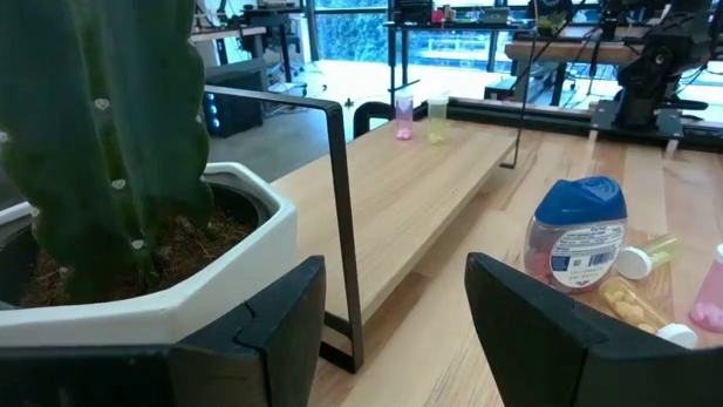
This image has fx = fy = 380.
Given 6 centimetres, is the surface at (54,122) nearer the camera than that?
no
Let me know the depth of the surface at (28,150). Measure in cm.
Looks like 12.5 centimetres.
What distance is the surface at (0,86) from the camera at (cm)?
The depth is 11.5 centimetres.
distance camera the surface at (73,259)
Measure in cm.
Approximately 14.7 centimetres.
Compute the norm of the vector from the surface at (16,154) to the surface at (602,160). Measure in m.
Roughly 0.642 metres.
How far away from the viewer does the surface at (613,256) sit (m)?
That's 0.302 metres.
